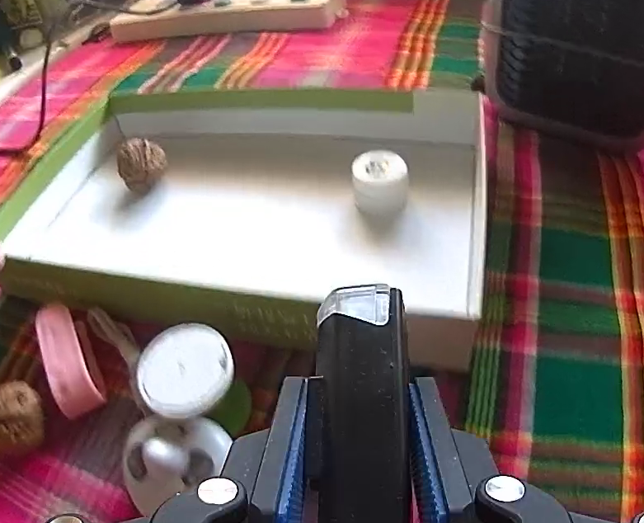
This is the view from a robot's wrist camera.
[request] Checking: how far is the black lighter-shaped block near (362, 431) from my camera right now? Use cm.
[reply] 10.3 centimeters
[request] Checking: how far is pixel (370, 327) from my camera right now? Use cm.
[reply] 11.3 centimeters
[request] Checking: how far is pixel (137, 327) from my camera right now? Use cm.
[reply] 20.8 centimeters
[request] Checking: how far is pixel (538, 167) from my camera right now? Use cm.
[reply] 26.0 centimeters
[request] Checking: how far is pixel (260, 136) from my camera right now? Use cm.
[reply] 30.1 centimeters
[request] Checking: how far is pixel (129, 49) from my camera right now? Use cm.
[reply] 47.0 centimeters
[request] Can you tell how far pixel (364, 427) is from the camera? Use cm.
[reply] 10.3 centimeters
